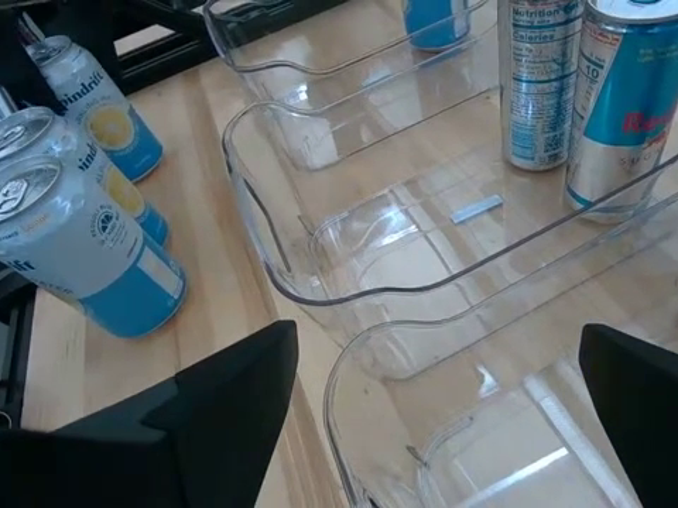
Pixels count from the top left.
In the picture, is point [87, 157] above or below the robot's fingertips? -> above
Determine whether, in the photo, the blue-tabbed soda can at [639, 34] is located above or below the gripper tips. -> above
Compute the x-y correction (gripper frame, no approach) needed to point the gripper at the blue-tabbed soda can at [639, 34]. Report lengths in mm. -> 96 to the right, then 77 up
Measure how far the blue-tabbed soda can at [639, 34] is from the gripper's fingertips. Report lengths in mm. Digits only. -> 178
